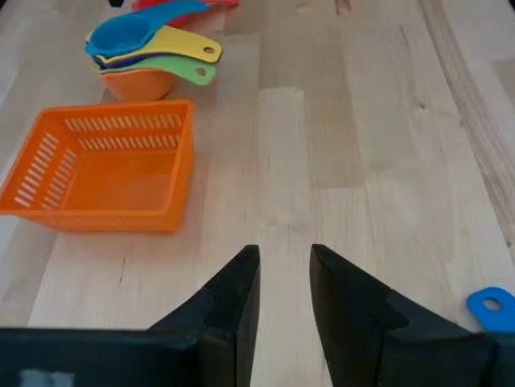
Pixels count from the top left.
what correction lines the end effector up with the blue cup near <505, 312>? horizontal and vertical
Give it in cm. Number only. Use signs: + is right and down.
Answer: [+15.7, +9.2]
With 20 cm more along my pointing direction, would I still be short of the blue cup near <505, 312>? Return a boolean.
Answer: false
